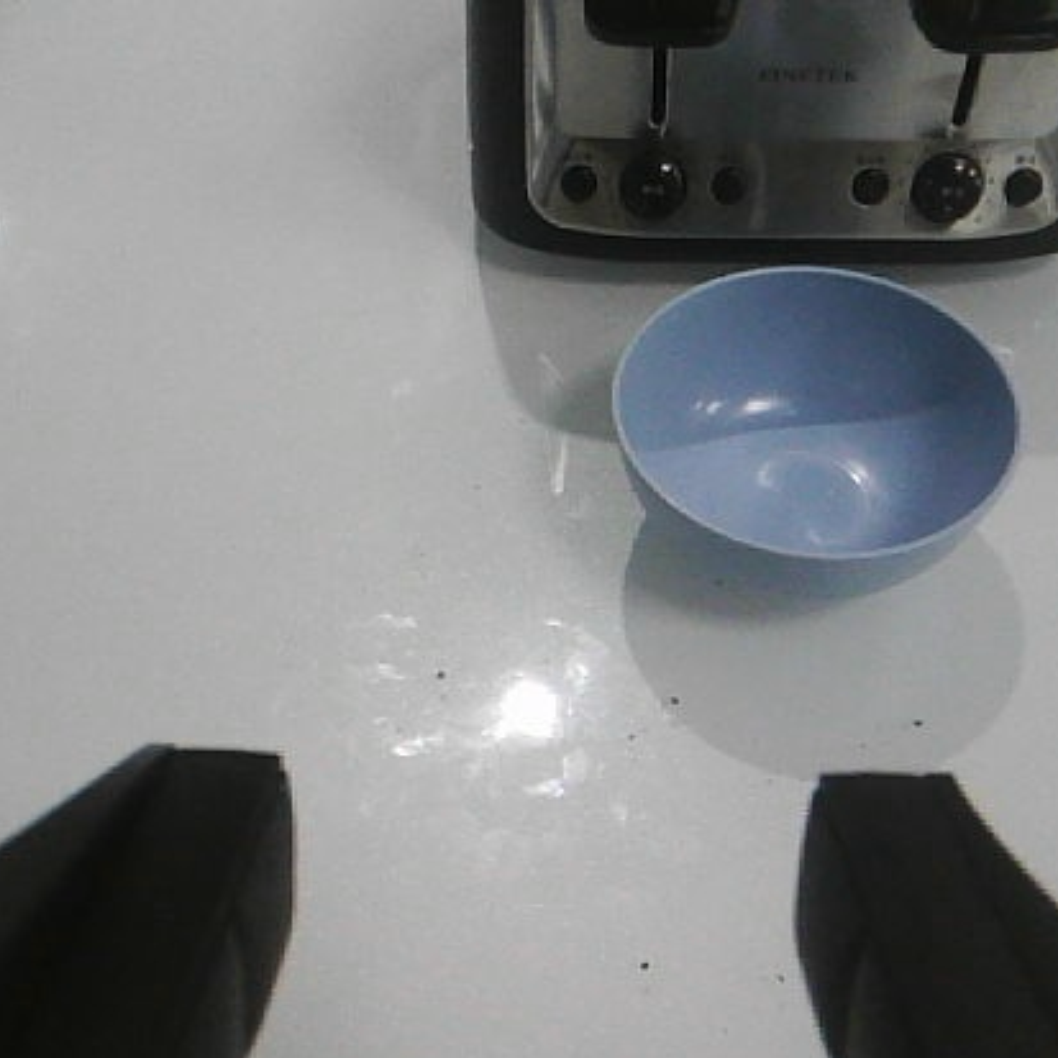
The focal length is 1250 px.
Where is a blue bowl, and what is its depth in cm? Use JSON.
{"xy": [810, 411], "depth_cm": 47.9}
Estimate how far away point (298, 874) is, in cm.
37.9
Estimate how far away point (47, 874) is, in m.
0.088
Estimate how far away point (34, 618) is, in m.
0.440
